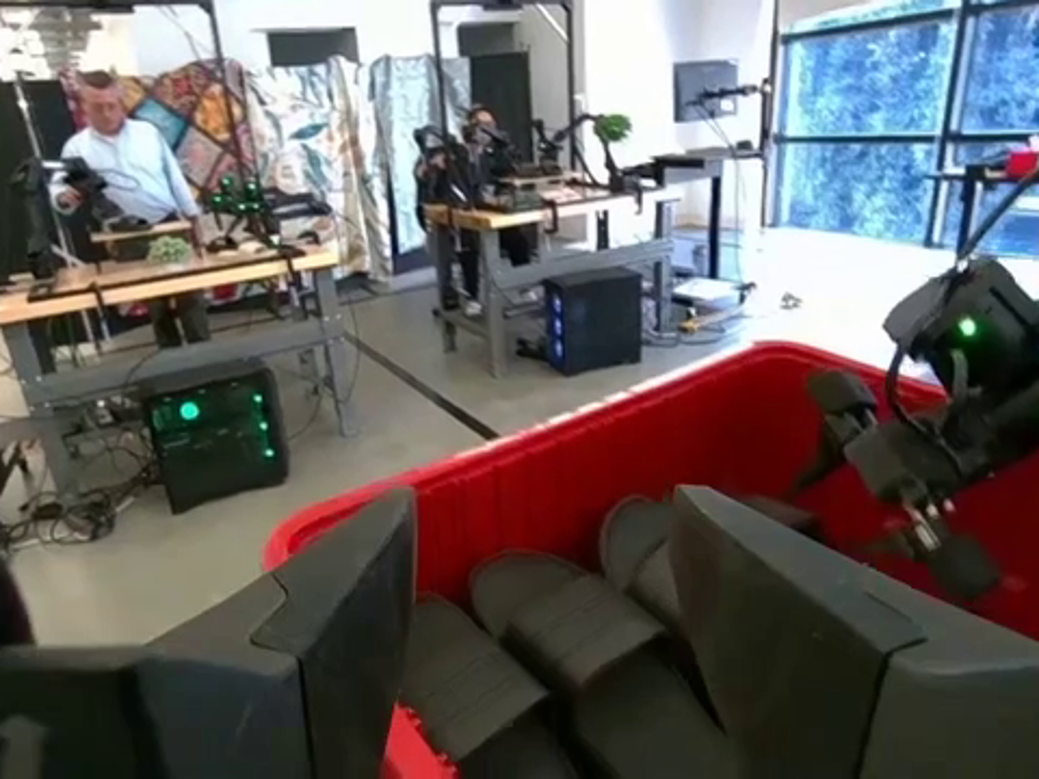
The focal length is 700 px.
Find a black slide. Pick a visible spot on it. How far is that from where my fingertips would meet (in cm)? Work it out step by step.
Where the fingertips would meet: at (548, 518), depth ≈ 11.0 cm
Black slide: at (581, 635), depth ≈ 46.5 cm
Forward = object depth - fingertip depth = 46.5 - 11.0 = 35.5 cm
Right of the fingertips ≈ 5.5 cm
Down from the fingertips ≈ 14.0 cm
Distance = √(forward² + right² + down²) = √(35.5² + 5.5² + 14.0²) = 38.6 cm
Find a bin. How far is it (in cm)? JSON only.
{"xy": [711, 425], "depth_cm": 69.1}
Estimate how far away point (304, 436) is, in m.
3.273
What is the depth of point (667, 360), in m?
3.700
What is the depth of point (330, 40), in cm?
459.7
